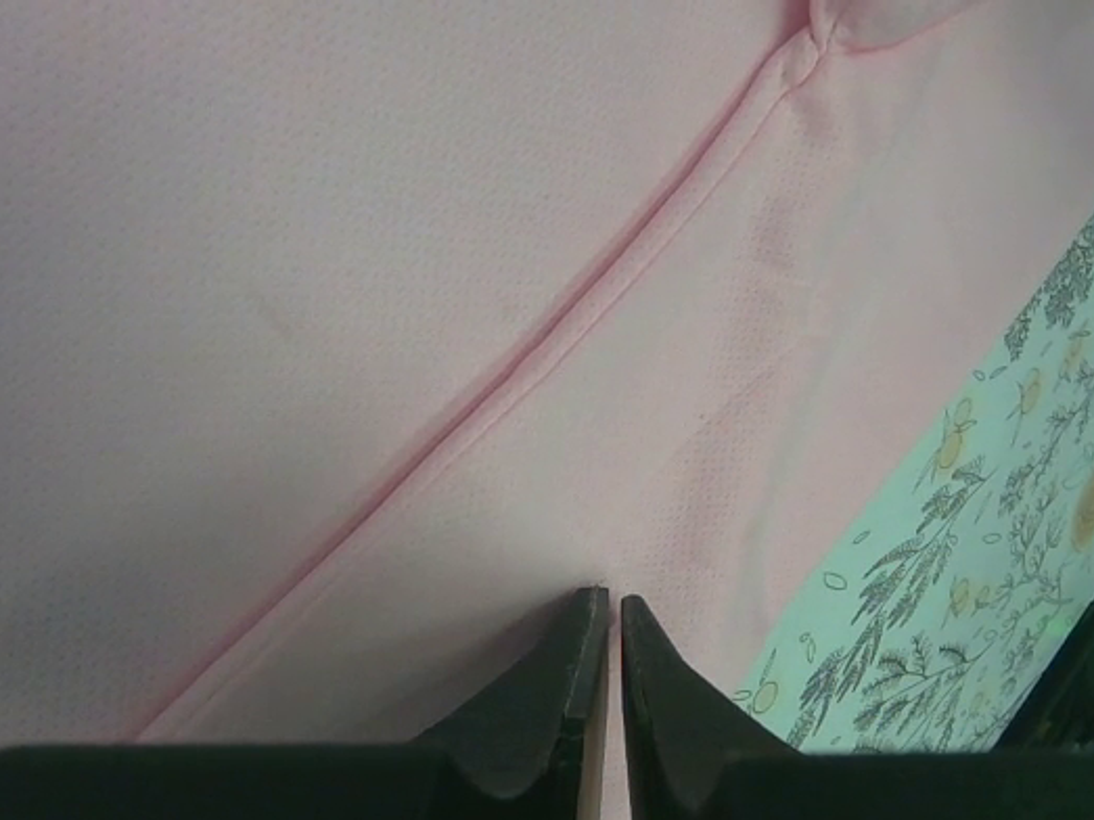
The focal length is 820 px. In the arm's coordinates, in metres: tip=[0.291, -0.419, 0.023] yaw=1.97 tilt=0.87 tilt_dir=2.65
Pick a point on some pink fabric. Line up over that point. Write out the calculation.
Pink fabric: at (360, 354)
Going straight down, the gripper lands at: (607, 608)
Offset right in the image ≈ -0.040 m
Offset up in the image ≈ 0.051 m
Image right, in the arm's axes = (cos(yaw), sin(yaw)) = (cos(1.97), sin(1.97)) = (-0.389, 0.921)
Image up, in the arm's axes = (-sin(yaw), cos(yaw)) = (-0.921, -0.389)
Move = offset right · image right + offset up · image up = -0.040 · (-0.389, 0.921) + 0.051 · (-0.921, -0.389) = (-0.031, -0.057) m
Goal = tip + move = (0.291, -0.419) + (-0.031, -0.057) = (0.260, -0.476) m
Distance to move = √((-0.031)² + (-0.057)²) = 0.065 m
Lined up already (within 0.02 m)? 0.065 ≥ 0.02, so no
